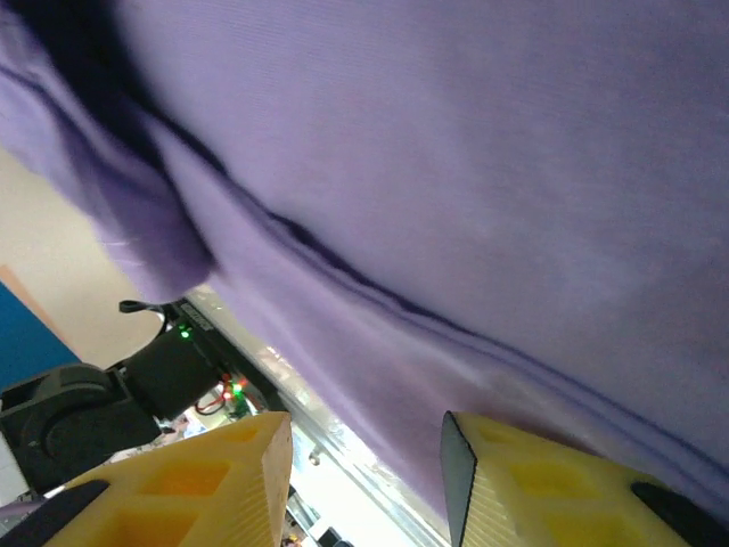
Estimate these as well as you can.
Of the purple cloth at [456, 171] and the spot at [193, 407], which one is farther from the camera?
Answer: The spot at [193, 407]
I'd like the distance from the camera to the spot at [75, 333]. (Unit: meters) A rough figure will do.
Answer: 0.62 meters
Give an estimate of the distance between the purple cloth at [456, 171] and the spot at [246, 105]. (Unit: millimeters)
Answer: 54 millimeters
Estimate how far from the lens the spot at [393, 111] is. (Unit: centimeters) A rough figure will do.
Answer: 6 centimeters
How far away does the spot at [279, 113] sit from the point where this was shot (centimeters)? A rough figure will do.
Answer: 9 centimeters
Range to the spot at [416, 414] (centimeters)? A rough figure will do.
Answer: 11 centimeters
